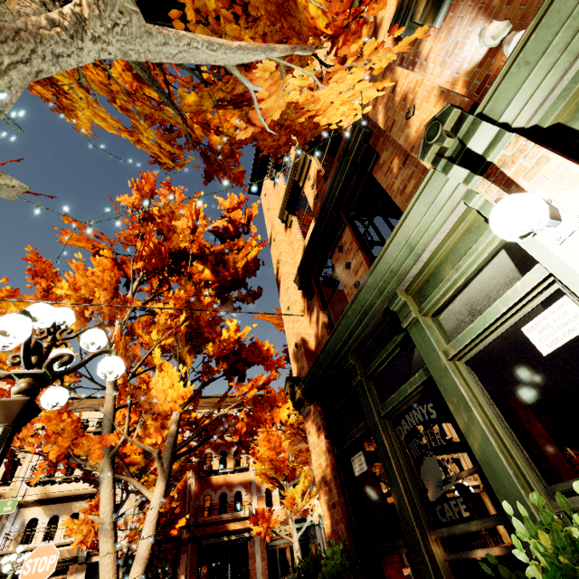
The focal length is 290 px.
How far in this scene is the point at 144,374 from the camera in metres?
14.7

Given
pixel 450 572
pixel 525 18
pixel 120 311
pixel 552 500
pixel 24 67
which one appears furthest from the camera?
pixel 120 311

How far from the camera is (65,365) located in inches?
113

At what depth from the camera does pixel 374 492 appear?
4.83 m

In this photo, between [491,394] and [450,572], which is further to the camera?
[491,394]

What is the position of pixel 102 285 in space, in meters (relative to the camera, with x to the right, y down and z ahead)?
(-3.32, -0.07, 5.15)

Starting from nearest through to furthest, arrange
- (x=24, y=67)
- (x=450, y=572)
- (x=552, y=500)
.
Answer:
(x=24, y=67) < (x=552, y=500) < (x=450, y=572)

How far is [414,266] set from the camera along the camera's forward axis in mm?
3395

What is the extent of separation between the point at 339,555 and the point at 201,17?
541 cm

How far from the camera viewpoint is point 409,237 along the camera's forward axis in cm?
332

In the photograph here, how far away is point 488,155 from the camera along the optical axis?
8.38 feet

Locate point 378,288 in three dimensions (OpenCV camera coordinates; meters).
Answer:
(1.18, -0.02, 3.85)

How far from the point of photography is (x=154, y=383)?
4.92 m

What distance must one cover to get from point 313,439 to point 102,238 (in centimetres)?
792

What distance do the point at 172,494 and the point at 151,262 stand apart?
522 inches

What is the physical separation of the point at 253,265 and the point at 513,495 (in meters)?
7.44

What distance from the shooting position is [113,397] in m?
5.59

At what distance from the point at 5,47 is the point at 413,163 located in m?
3.93

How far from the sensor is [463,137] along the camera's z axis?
2.67 metres

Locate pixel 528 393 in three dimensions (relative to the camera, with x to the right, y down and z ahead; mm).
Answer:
(6173, 2696, 7469)

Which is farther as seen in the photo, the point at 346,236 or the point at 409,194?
the point at 346,236

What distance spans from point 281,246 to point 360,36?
23.9 feet
